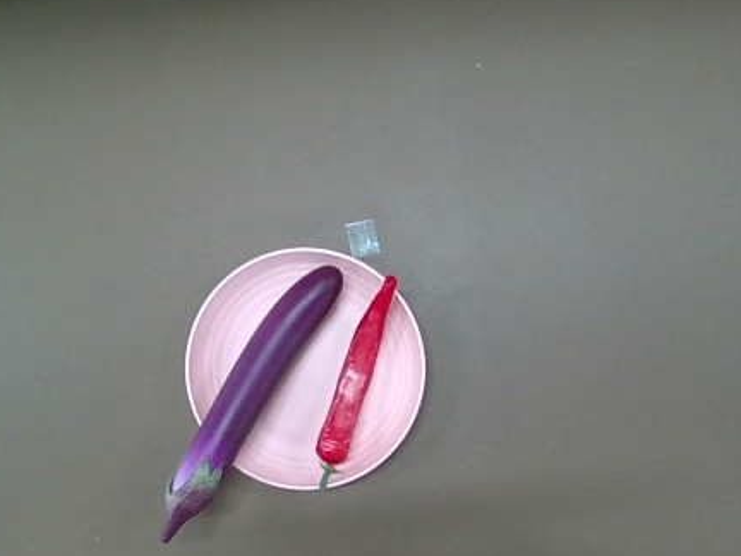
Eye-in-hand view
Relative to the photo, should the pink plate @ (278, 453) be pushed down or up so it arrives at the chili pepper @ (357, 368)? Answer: Up.
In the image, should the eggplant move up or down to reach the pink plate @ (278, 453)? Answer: Down.
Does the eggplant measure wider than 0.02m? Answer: Yes.
